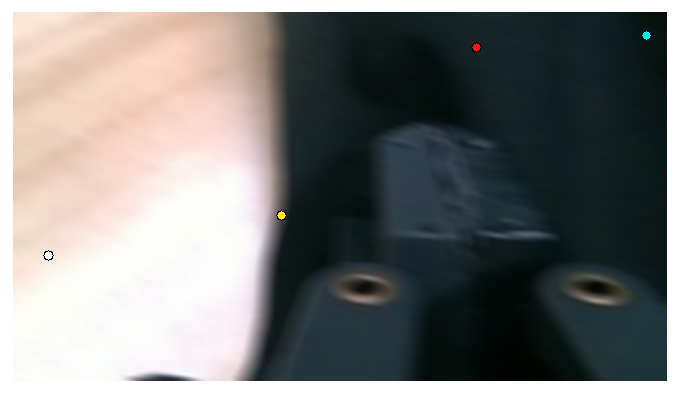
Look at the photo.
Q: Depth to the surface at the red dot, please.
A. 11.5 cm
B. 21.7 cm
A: A.
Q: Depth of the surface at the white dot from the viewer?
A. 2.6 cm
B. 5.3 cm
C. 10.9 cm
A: C.
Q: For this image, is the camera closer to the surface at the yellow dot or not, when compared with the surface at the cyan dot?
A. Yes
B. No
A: A.
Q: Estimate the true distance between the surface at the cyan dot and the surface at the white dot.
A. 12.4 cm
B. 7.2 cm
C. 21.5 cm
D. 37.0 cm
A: A.
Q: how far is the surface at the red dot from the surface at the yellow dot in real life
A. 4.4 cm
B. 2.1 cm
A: A.
